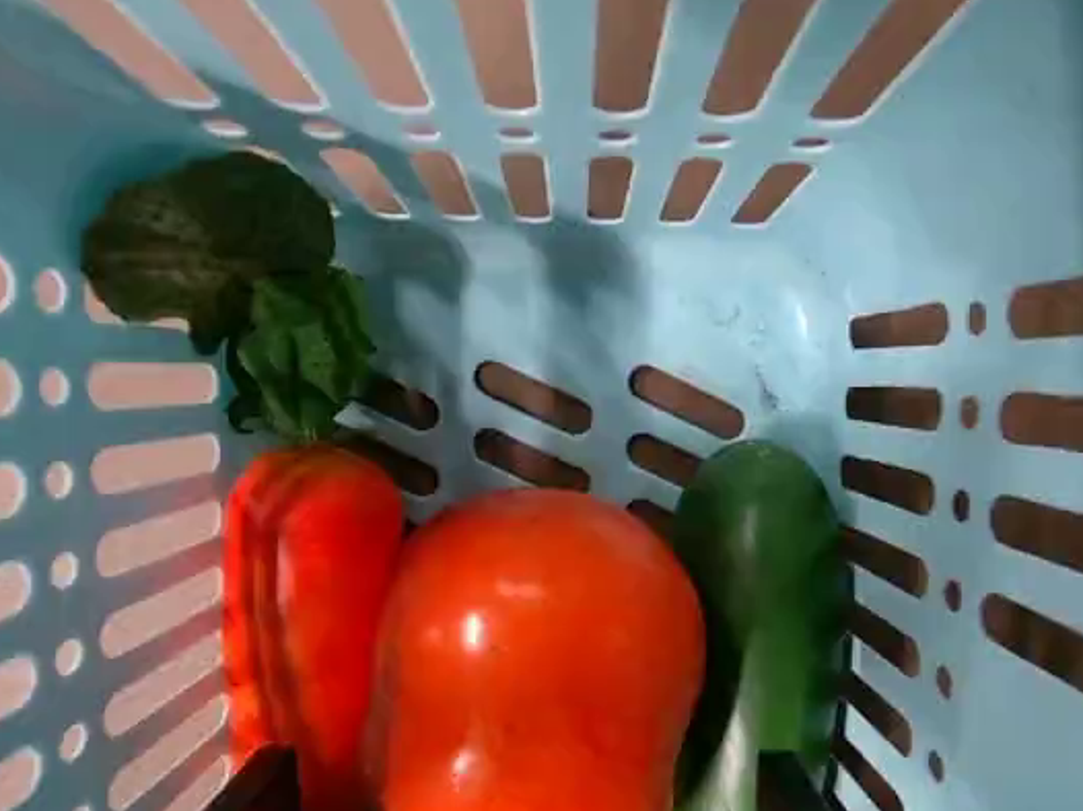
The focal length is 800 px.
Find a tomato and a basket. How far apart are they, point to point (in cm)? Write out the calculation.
Tomato: at (540, 637), depth ≈ 14.8 cm
Basket: at (900, 231), depth ≈ 16.4 cm
Difference in the image plane ≈ 10.9 cm
Depth difference = 16.4 - 14.8 = 1.6 cm
Distance = √(difference in the image plane² + depth difference²) = √(10.9² + 1.6²) = 11.0 cm
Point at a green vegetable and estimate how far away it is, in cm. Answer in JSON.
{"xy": [754, 517], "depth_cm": 18.4}
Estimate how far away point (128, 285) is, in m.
0.15
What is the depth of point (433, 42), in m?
0.10
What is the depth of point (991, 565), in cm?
13.4
